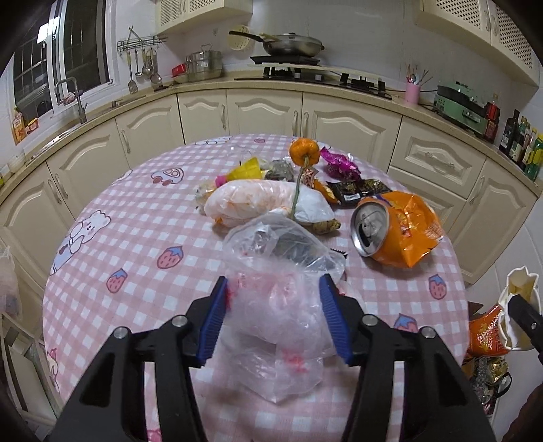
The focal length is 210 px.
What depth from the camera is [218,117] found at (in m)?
0.986

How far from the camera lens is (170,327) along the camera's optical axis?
6.9 centimetres

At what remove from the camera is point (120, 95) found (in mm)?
1028

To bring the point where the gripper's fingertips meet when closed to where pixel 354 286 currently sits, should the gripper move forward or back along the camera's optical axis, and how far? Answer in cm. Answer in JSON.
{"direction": "forward", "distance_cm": 4.0}

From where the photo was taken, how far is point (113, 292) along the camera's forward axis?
155mm

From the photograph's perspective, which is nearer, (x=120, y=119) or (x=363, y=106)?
(x=363, y=106)

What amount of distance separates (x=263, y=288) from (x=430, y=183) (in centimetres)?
88.4

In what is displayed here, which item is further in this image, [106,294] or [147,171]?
[147,171]

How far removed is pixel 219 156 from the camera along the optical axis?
0.347 m

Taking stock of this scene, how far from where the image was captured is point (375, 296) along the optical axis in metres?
0.162

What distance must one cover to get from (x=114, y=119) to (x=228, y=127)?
63.4 cm

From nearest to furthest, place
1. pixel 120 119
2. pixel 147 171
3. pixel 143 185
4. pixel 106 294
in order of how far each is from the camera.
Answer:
pixel 106 294 < pixel 143 185 < pixel 147 171 < pixel 120 119

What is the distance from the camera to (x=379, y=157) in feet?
2.432

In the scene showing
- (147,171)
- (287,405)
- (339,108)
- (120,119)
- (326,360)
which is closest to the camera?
(287,405)

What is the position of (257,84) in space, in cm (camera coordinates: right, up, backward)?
(-7.3, 63.8, -77.7)

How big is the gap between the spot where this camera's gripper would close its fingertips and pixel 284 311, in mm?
23

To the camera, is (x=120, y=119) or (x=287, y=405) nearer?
(x=287, y=405)

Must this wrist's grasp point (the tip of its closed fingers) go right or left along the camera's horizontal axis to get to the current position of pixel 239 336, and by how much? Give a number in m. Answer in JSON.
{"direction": "left", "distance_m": 0.024}

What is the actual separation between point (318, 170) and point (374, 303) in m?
0.222

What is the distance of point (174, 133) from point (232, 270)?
131.6 cm

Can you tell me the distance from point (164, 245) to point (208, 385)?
14.8 cm

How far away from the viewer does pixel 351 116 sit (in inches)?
27.23

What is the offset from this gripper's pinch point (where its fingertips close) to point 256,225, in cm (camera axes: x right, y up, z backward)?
(-1.1, 3.6, -0.9)

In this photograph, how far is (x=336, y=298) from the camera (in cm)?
9.4

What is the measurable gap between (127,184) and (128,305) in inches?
9.31

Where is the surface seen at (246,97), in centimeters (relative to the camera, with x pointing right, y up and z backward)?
(-12.6, 61.2, -84.1)

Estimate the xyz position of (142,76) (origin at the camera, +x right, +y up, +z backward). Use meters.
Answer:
(-1.052, 1.209, -1.095)
